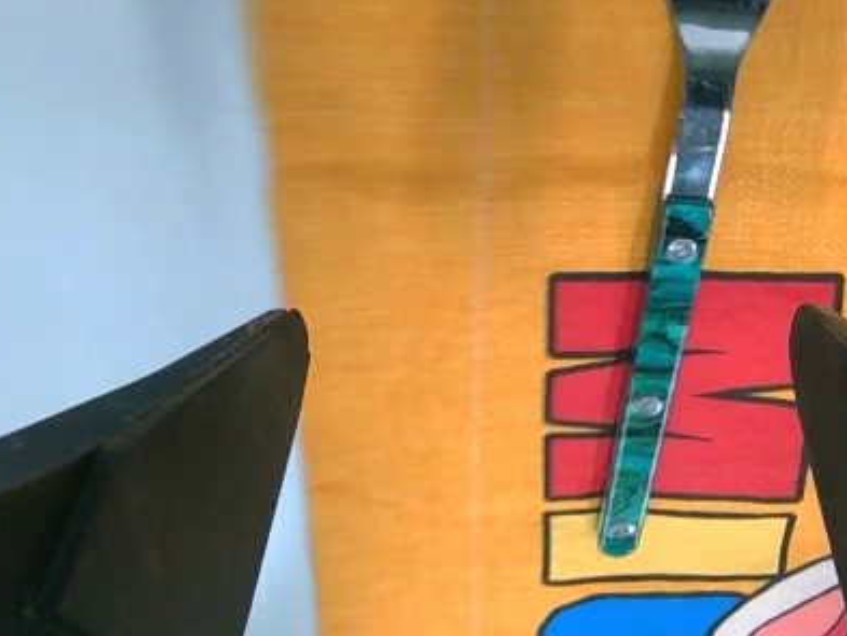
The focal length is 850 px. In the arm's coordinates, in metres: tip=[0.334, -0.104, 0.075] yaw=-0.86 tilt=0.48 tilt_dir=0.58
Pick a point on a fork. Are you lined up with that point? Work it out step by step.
Fork: at (701, 115)
Going straight down, the gripper lands at: (531, 221)
Gap right in the picture ≈ 0.038 m
Gap up in the picture ≈ 0.026 m
Picture right, in the arm's axes = (cos(yaw), sin(yaw)) = (cos(-0.86), sin(-0.86)) = (0.652, -0.758)
Picture up, in the arm's axes = (-sin(yaw), cos(yaw)) = (0.758, 0.652)
Move = gap right × picture right + gap up × picture up = 0.038 × (0.652, -0.758) + 0.026 × (0.758, 0.652) = (0.044, -0.012) m
Goal = tip + move = (0.334, -0.104) + (0.044, -0.012) = (0.378, -0.116) m
Distance to move = √(0.044² + (-0.012)²) = 0.046 m
Lined up (within 0.02 m)? 0.046 ≥ 0.02, so no
